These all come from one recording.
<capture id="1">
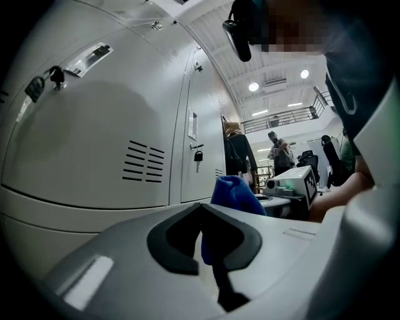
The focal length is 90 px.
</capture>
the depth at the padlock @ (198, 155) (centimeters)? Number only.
21.7

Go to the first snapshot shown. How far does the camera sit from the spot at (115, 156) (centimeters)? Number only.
10.1

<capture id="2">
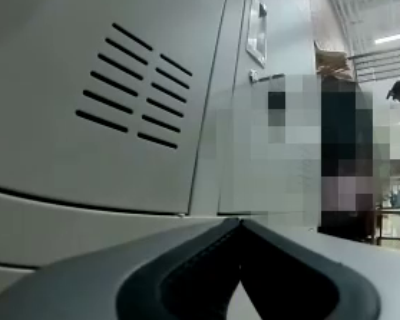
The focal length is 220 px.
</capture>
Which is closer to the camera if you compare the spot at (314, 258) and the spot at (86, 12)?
spot at (314, 258)

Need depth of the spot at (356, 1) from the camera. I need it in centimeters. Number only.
307.6

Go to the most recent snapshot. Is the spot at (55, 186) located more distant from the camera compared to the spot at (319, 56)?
no

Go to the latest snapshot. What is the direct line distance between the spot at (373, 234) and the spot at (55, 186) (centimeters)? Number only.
210.1

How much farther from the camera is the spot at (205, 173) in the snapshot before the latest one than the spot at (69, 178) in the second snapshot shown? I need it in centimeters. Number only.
18.9

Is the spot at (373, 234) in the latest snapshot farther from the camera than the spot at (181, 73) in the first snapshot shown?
yes

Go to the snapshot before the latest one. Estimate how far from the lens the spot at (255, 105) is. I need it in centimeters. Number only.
410.6

